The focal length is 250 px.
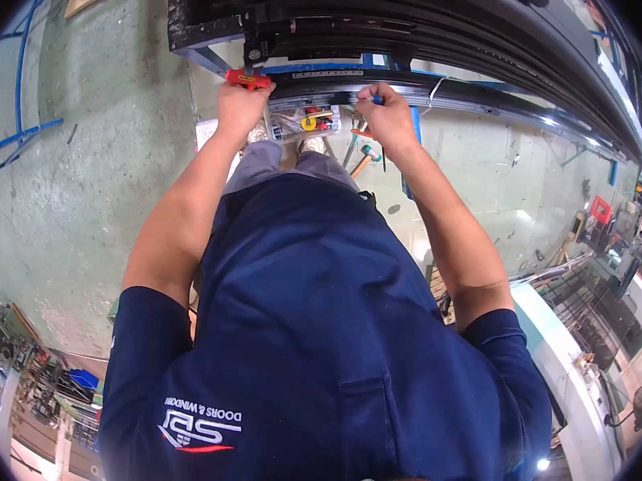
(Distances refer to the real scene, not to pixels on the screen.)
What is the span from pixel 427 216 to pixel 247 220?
0.819 feet

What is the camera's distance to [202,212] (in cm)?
29.1

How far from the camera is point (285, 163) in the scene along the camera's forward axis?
1.205 m

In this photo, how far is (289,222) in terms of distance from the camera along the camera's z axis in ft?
0.794

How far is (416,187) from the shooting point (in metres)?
0.332

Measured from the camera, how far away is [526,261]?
219.0 cm

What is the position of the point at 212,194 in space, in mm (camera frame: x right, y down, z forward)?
(-145, -62, 305)

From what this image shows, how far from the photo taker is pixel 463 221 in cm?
29.8

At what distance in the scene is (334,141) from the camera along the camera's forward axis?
1.228 meters

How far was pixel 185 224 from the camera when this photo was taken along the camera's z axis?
27.2cm

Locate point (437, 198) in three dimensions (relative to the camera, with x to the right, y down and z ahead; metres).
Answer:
(0.161, -0.059, 0.309)

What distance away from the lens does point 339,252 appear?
8.74 inches

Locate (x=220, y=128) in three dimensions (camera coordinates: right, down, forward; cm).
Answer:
(-14.1, -16.0, 30.3)
